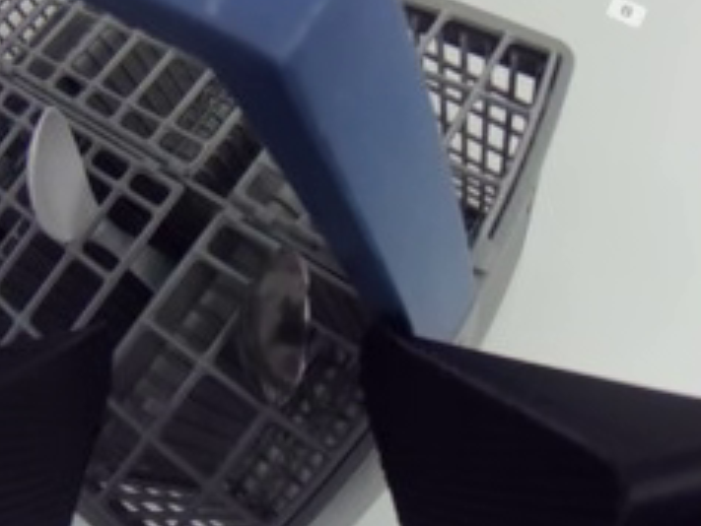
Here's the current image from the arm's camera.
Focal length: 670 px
Operator: which is deeper the spot at <681, 326> or the spot at <418, 350>
Robot: The spot at <681, 326>.
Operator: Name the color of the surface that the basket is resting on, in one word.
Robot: White
Operator: how about the spot at <252, 90>, is it farther than 100 mm from the camera
Robot: No.
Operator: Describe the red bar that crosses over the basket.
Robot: The bar that crosses over the basket is blue, not red.
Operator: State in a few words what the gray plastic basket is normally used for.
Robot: Holding cutlery in a dishwasher
